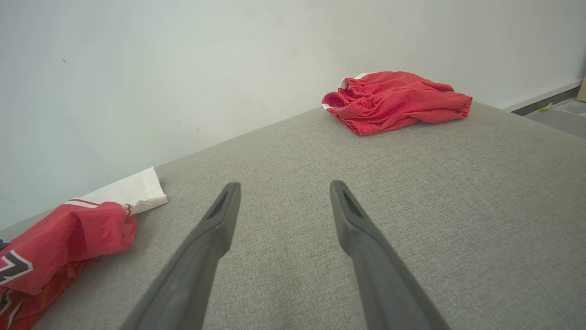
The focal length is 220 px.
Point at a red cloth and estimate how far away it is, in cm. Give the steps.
Position in the image: (379, 102)
Opposite edges: (327, 110), (453, 90)
Size in the image = √((453 - 327)² + (110 - 90)²) = 128 px
Real size ≈ 17.6 cm
Distance from the camera = focal length · real size / size in the image = 220 · 17.6 / 128 = 30.3 cm
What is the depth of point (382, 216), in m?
0.193
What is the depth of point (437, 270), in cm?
14.9
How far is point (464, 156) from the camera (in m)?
0.222
